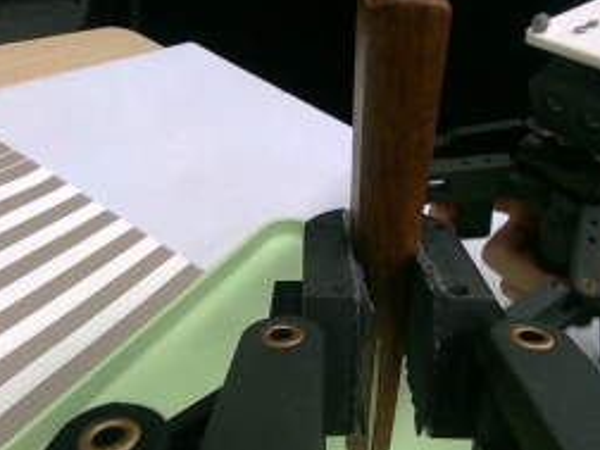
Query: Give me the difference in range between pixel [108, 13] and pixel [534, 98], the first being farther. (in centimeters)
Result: Approximately 136.3 cm.
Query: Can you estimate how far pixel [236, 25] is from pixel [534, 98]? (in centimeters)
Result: About 113.5 cm apart.
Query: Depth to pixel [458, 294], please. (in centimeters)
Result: Looks like 8.0 cm.
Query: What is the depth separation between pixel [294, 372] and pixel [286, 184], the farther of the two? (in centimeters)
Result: 37.2 cm more distance.
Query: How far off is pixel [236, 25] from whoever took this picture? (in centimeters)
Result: The camera is 123.7 cm from pixel [236, 25].
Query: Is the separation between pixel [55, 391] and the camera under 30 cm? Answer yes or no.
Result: Yes
